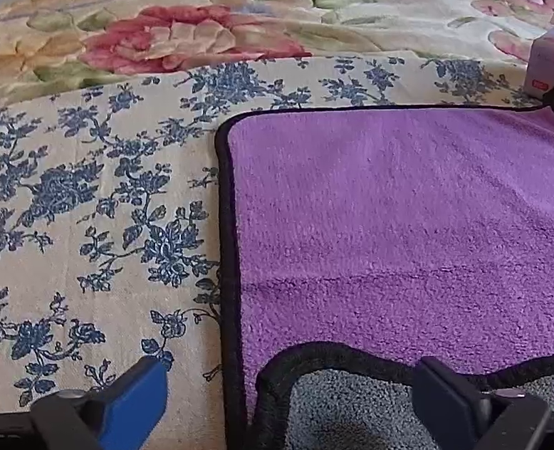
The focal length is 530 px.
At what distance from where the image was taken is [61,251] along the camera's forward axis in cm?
27.4

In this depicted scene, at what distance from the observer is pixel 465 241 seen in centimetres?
27.4

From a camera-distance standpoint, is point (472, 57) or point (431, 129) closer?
point (431, 129)

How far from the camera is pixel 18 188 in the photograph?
0.329 m

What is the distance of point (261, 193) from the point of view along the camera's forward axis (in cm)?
31.2

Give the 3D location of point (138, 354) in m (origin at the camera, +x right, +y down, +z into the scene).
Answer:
(-0.060, 0.055, 0.219)

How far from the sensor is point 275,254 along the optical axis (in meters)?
0.266

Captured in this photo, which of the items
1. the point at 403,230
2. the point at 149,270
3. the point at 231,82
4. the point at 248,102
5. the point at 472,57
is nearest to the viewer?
the point at 149,270

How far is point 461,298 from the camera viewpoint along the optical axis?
24.1 centimetres

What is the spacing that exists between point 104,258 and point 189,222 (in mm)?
53

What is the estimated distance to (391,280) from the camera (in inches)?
9.84

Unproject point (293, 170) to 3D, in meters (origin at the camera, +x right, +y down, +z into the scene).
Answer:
(0.010, -0.034, 0.333)

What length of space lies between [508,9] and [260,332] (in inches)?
32.05

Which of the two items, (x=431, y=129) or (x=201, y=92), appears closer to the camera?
(x=431, y=129)

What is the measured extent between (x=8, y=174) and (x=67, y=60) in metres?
0.305

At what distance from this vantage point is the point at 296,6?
740 mm

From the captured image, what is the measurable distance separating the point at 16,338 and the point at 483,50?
0.608 meters

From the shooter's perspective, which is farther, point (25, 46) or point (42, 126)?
point (25, 46)

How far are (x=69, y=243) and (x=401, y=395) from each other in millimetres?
201

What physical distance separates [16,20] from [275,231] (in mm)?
683

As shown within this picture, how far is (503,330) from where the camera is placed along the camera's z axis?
224 mm

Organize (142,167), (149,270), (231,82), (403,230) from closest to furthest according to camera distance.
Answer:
(149,270), (403,230), (142,167), (231,82)

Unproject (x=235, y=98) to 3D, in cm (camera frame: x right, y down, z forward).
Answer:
(-3.5, -10.6, 43.8)
